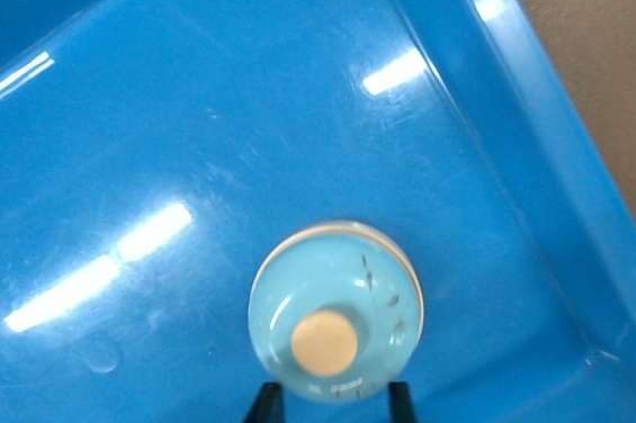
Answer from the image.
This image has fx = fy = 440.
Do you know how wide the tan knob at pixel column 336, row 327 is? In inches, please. 0.8
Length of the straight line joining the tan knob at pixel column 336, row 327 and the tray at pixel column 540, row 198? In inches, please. 3.2
